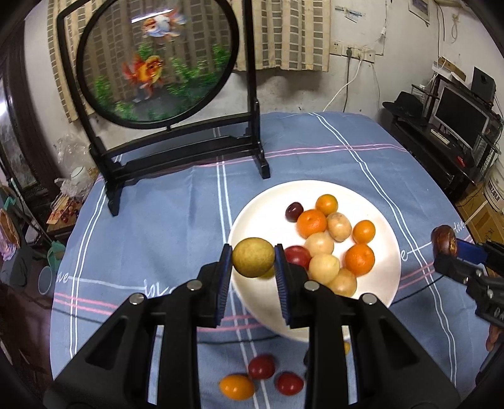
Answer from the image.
Applying a synthetic depth-of-field filter focused right near the lens, which would lose more detail, the orange fruit @ 312,220 or the olive-green round fruit @ 252,254?
[A] the orange fruit
[B] the olive-green round fruit
=> [A] the orange fruit
On a centred gripper, which side is a bumper pad against the black stand @ 116,173 least needed, left or right?
[A] left
[B] right
=> [B] right
